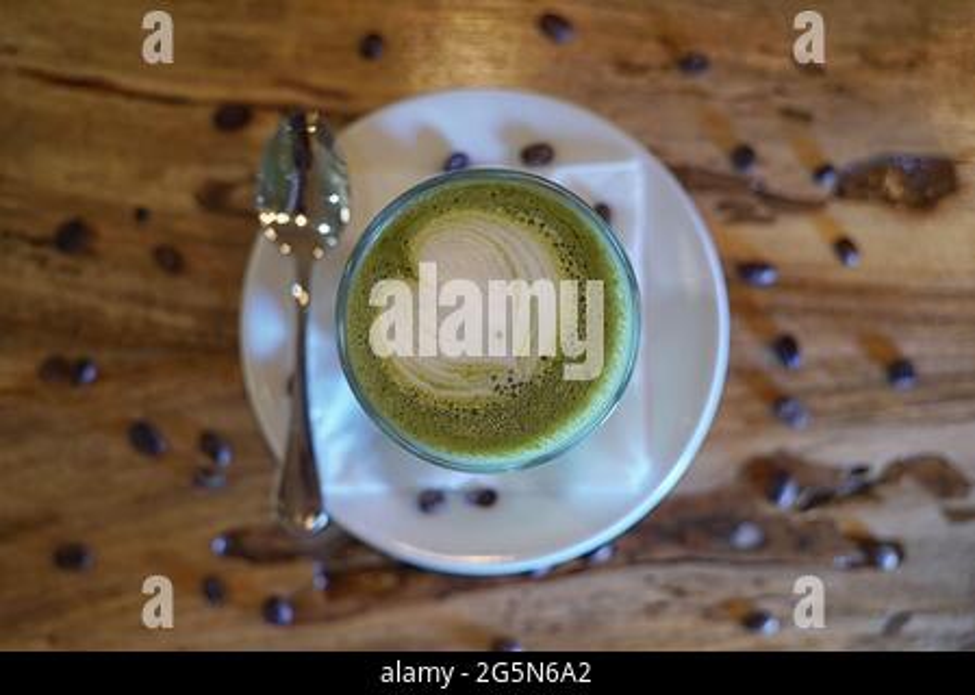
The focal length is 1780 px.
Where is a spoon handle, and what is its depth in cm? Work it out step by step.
Location: (298, 437)
Edges: (300, 257), (300, 535)
Size in the image = 535 − 257 = 278 px
True size ≈ 8.5 cm
Depth = focal length × true size / size in the image = 1780 × 8.5 / 278 = 54.4 cm
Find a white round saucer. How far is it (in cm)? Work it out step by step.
Location: (589, 468)
Edges: (420, 563), (593, 116)
Size in the image = √((593 − 420)² + (563 − 116)²) = 479 px
True size ≈ 14.6 cm
Depth = focal length × true size / size in the image = 1780 × 14.6 / 479 = 54.3 cm
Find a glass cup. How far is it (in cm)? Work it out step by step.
Location: (550, 196)
Edges: (450, 172), (535, 463)
Size in the image = √((535 − 450)² + (463 − 172)²) = 303 px
True size ≈ 8.9 cm
Depth = focal length × true size / size in the image = 1780 × 8.9 / 303 = 52.3 cm
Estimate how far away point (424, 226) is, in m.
0.522
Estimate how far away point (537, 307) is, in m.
0.514
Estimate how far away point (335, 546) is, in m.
0.563
